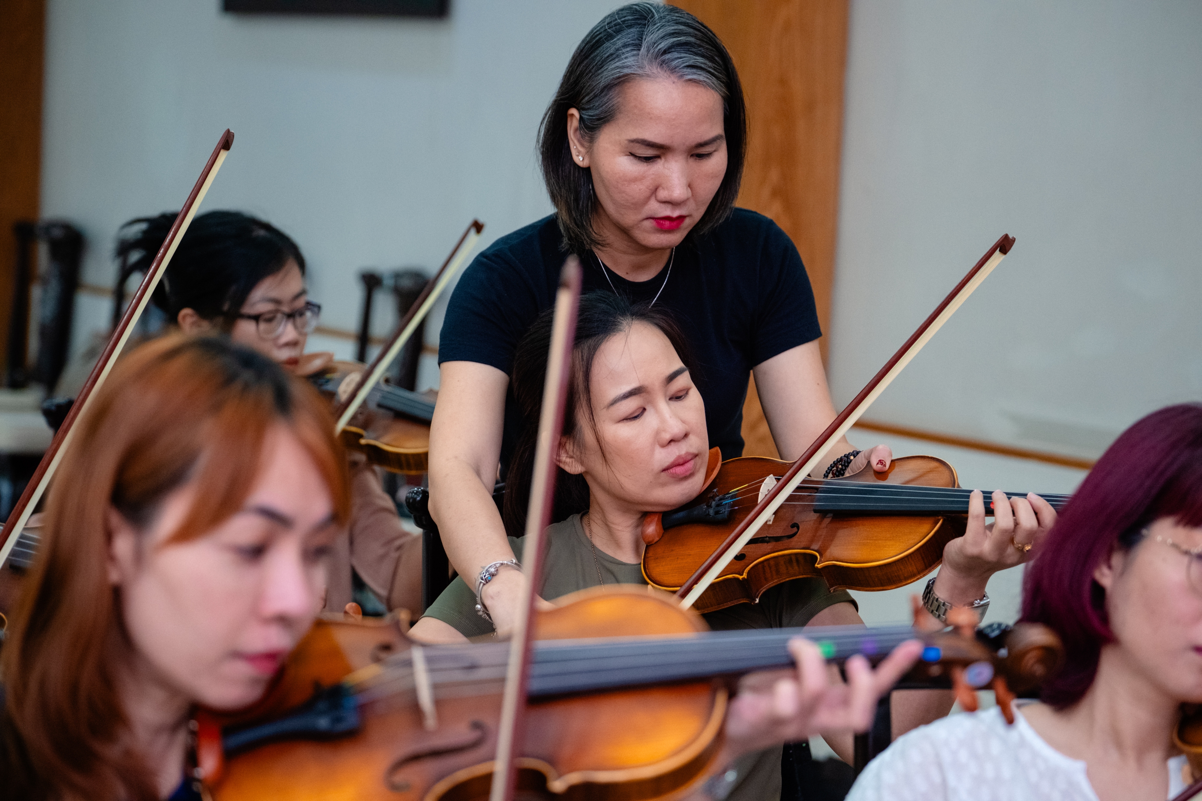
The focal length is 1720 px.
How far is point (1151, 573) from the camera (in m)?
1.454
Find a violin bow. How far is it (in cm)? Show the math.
Position in the image: (839, 425)
Edge pixels: (680, 602), (1012, 238)
Span in the image = √((1012 - 680)² + (602 - 238)²) = 493 px
Real span ≈ 52.2 cm
Distance = focal length × real span / span in the image = 1720 × 52.2 / 493 = 182.1 cm
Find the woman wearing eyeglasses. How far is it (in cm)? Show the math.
Position in the image: (279, 327)
Edge pixels: (174, 215), (416, 608)
Span in the image = √((416 - 174)² + (608 - 215)²) = 462 px
Real span ≈ 64.1 cm
Distance = focal length × real span / span in the image = 1720 × 64.1 / 462 = 238.6 cm
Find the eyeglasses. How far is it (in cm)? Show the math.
Position in the image: (283, 319)
Edge pixels: (238, 319), (320, 315)
Span in the image = √((320 - 238)² + (319 - 315)²) = 82 px
Real span ≈ 11.3 cm
Distance = focal length × real span / span in the image = 1720 × 11.3 / 82 = 237.0 cm
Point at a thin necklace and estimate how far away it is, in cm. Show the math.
Position in the image: (661, 286)
Edge pixels: (601, 272), (670, 278)
Span in the image = √((670 - 601)² + (278 - 272)²) = 69 px
Real span ≈ 8.0 cm
Distance = focal length × real span / span in the image = 1720 × 8.0 / 69 = 199.4 cm
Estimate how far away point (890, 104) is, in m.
2.696
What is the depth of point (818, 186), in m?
2.735
